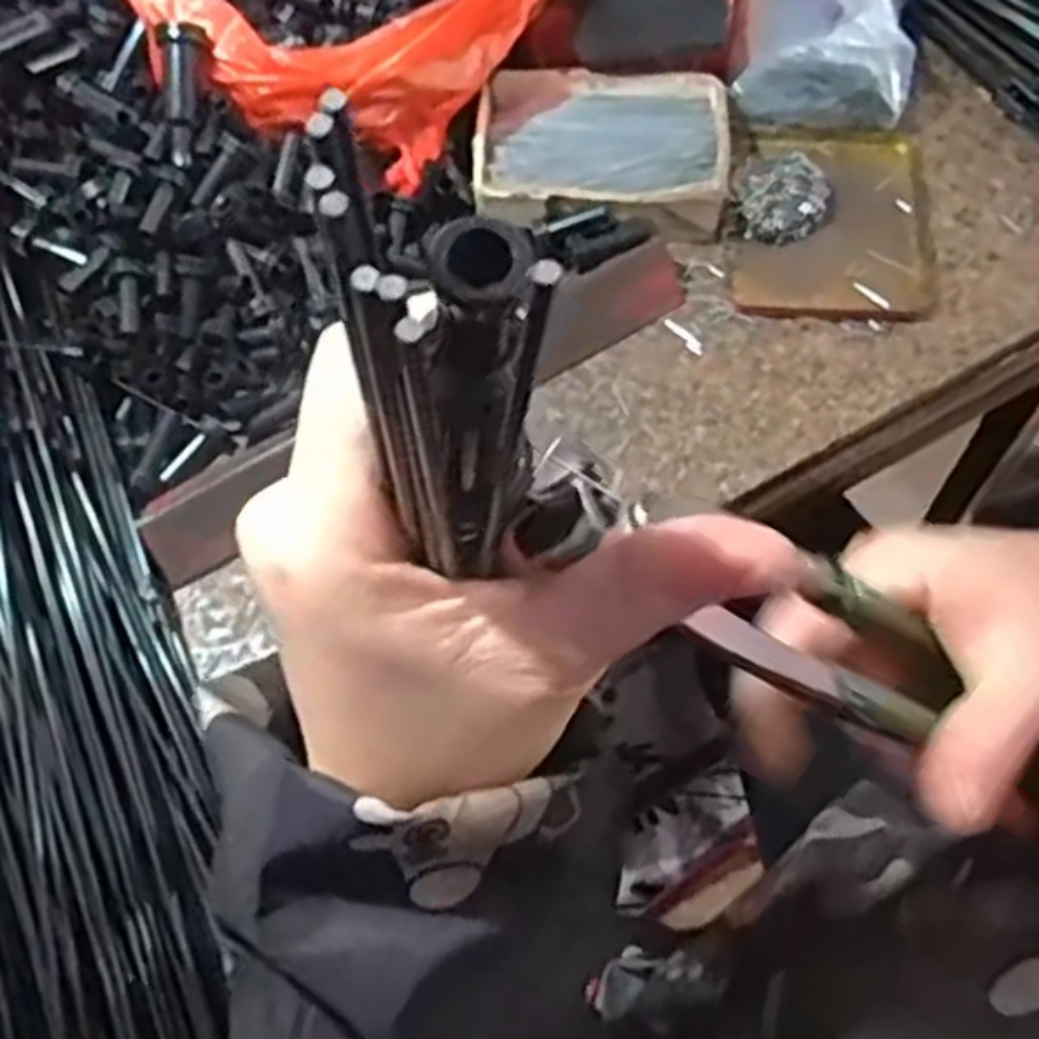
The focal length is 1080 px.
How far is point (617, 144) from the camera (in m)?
0.553
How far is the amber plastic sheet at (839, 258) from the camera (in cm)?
56.5
